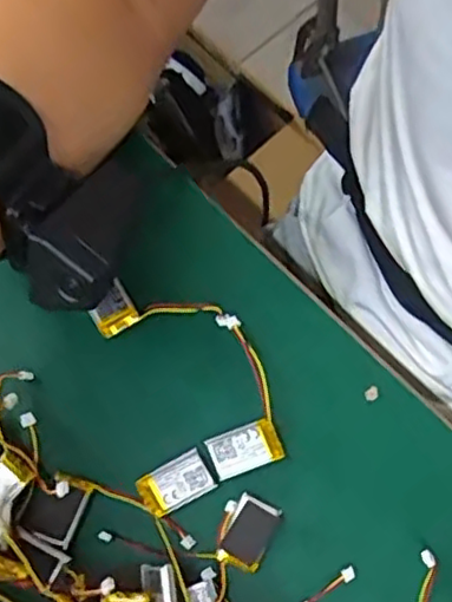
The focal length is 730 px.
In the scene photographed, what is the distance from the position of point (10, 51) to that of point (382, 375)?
0.218m

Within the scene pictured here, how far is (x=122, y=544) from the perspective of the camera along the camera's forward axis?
0.310 m

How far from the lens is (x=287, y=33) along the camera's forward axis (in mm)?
1347

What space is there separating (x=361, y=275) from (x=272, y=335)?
136 mm

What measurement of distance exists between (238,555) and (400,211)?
214mm

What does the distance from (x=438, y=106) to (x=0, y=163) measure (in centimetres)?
18.1

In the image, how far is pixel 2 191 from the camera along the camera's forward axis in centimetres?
30.7

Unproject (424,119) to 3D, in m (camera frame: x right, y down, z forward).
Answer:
(0.089, -0.077, 0.347)

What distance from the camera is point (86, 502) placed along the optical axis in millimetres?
322

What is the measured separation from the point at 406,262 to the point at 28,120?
0.217m

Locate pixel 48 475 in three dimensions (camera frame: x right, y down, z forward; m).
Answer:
(-0.081, 0.080, 0.330)

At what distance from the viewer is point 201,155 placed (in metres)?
0.997

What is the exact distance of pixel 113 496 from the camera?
1.063ft

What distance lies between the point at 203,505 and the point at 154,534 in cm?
2.6

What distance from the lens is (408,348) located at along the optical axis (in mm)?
439

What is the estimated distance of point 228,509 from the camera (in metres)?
0.315

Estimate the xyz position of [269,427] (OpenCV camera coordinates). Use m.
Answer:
(0.020, 0.059, 0.330)

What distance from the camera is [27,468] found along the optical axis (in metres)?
0.328
